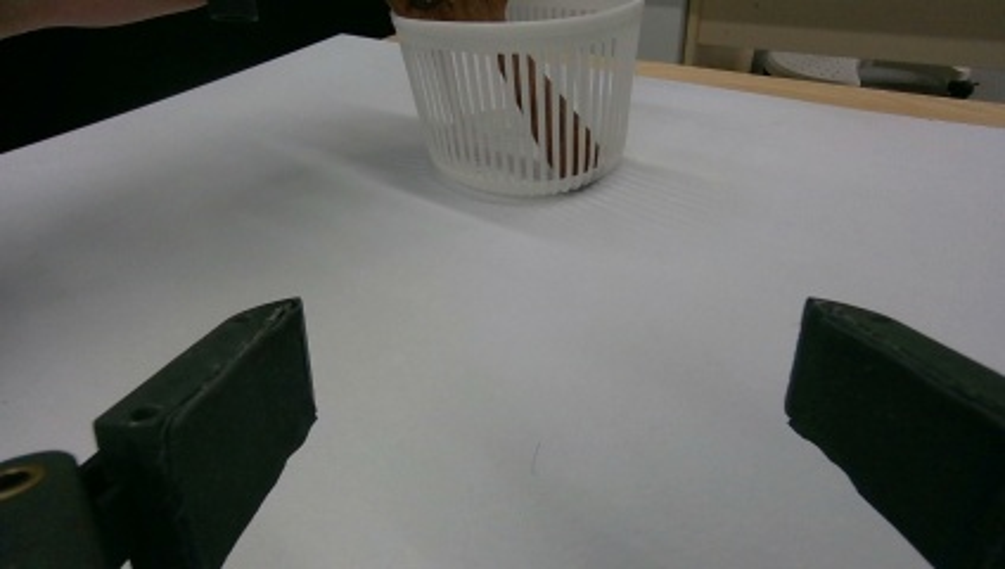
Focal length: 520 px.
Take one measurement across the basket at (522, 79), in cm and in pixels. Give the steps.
Real span ≈ 12.1 cm
Opposite edges: (413, 97), (629, 97)
Span in the image = 629 - 413 = 216 px
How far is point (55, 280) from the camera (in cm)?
28.7
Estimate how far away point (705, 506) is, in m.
0.155
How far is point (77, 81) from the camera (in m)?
0.626
